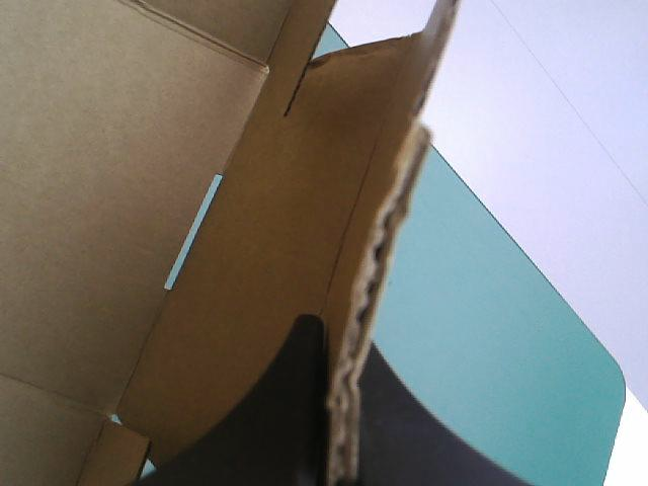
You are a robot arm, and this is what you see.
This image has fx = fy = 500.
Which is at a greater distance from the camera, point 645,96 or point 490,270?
point 645,96
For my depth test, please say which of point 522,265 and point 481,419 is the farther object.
point 522,265
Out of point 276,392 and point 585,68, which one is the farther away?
point 585,68
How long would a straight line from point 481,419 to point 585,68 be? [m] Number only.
0.469
